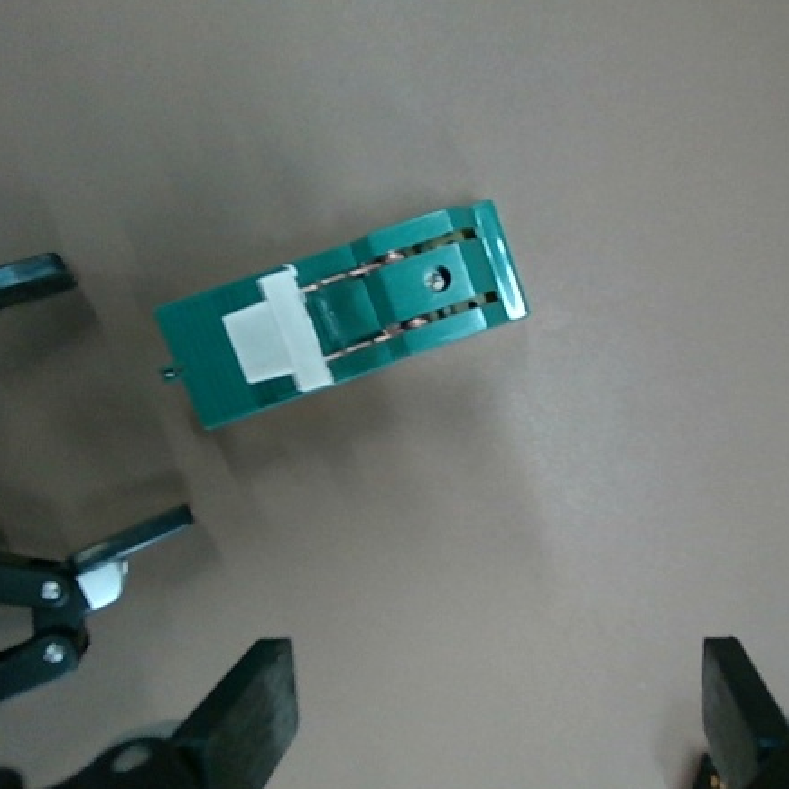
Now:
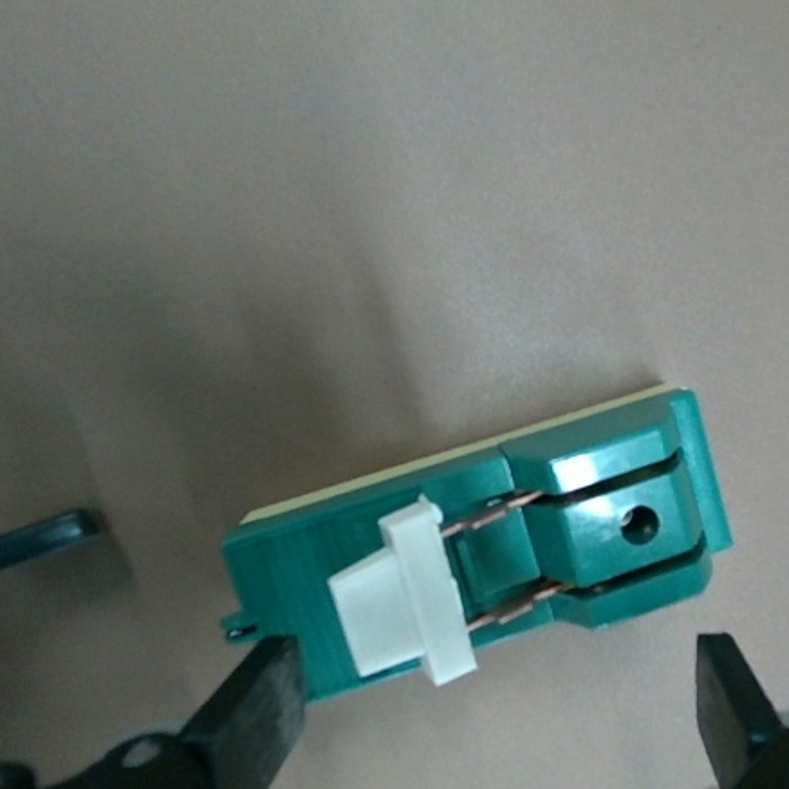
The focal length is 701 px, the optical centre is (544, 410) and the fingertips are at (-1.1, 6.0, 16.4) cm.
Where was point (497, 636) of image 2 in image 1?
[353, 373]
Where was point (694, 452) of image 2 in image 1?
[494, 245]
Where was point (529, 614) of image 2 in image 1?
[371, 351]
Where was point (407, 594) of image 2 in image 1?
[277, 327]
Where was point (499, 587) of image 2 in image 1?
[350, 335]
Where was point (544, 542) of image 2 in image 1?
[377, 298]
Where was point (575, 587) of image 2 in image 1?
[396, 325]
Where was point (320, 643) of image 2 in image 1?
[227, 377]
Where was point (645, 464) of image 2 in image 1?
[438, 235]
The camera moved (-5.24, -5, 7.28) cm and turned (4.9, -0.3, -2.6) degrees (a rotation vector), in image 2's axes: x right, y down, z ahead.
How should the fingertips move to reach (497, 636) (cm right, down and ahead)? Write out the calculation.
Same point in image 1: (353, 373)
Lens distortion: small
Corrected for the turn = (353, 373) rotated by (-4.9, 0.3, 2.6) degrees = (358, 424)
Shift in y = 424 − 636 = -212 px
Pixels from centre = 424 − 410 = 14 px
Depth = (focal length × move down − pixels from centre × move ahead) ÷ shift = (701 × (-5) − 14 × 7.28) ÷ (-212) = (-3505 − 101.92) ÷ (-212) = -3606.92 ÷ (-212) = 17.0 cm
Right of the camera = (x − centre x) × depth ÷ focal length = (497 − 544) × 17.0 ÷ 701 = -1.1 cm
Down from the camera = (y − centre y) × depth ÷ focal length = (636 − 410) × 17.0 ÷ 701 = 5.5 cm
From the fingertips = (right, down, depth) − fingertips = (-1.1, 5.5, 17.0) − (-1.1, 6.0, 16.4) = (0.0, -0.5, 0.6) cm
Is that point where the fingertips would close? maybe
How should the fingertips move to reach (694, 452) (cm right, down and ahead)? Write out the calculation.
Same point in image 1: (494, 245)
Lens distortion: small
Corrected for the turn = (494, 245) rotated by (-4.9, 0.3, 2.6) degrees = (505, 305)
Shift in x = 505 − 694 = -189 px
Pixels from centre = 505 − 544 = -39 px
Depth = (focal length × move right − pixels from centre × move ahead) ÷ shift = (701 × (-5.24) − (-39) × 7.28) ÷ (-189) = (-3673.24 − (-283.92)) ÷ (-189) = -3389.32 ÷ (-189) = 17.9 cm
Right of the camera = (x − centre x) × depth ÷ focal length = (694 − 544) × 17.9 ÷ 701 = 3.8 cm
Down from the camera = (y − centre y) × depth ÷ focal length = (452 − 410) × 17.9 ÷ 701 = 1.1 cm
From the fingertips = (right, down, depth) − fingertips = (3.8, 1.1, 17.9) − (-1.1, 6.0, 16.4) = (4.9, -4.9, 1.5) cm
Is that point where the fingertips would close? no
